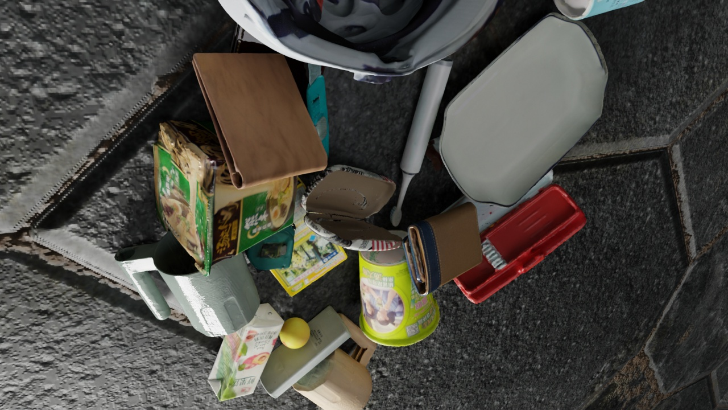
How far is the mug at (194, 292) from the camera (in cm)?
55.3
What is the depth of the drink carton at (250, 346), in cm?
65.7
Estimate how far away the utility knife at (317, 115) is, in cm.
51.6
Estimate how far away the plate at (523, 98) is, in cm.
64.7
